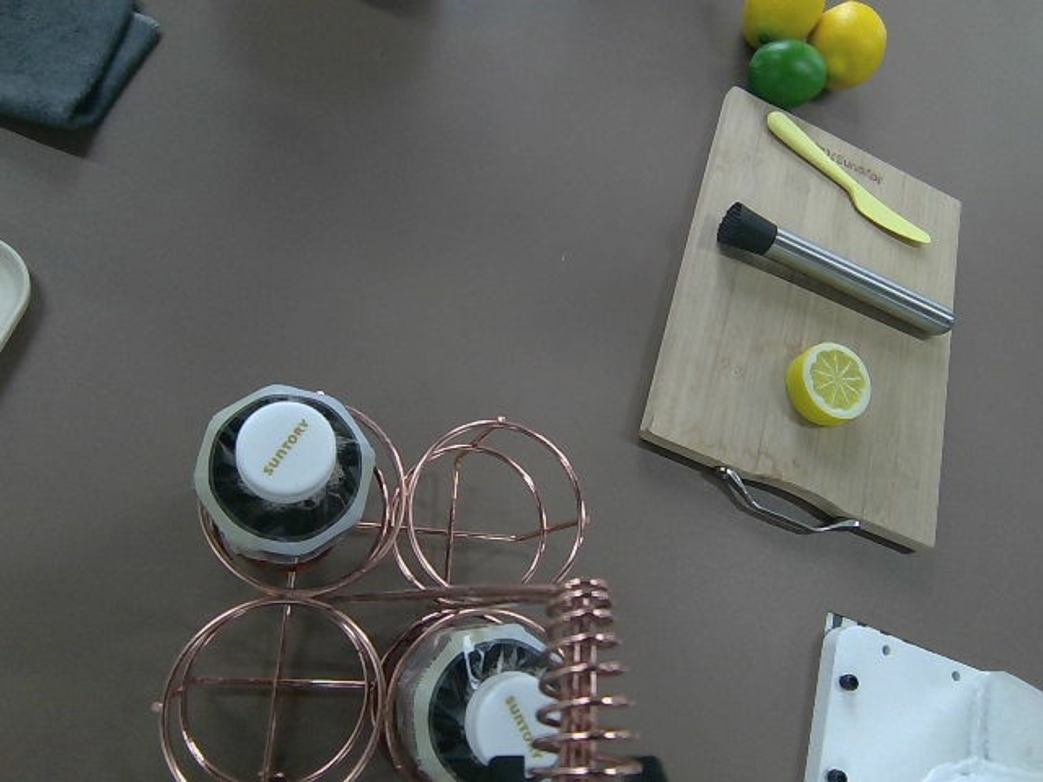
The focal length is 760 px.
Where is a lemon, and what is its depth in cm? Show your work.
Pixel: (827, 378)
Endpoints: (810, 347), (846, 420)
Size in pixels = √((846 - 810)² + (420 - 347)²) = 81 px
True size ≈ 5.8 cm
Distance = focal length · true size / size in pixels = 760 · 5.8 / 81 = 54.4 cm
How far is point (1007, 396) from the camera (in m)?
0.647
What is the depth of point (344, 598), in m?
0.421
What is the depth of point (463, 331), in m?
0.516
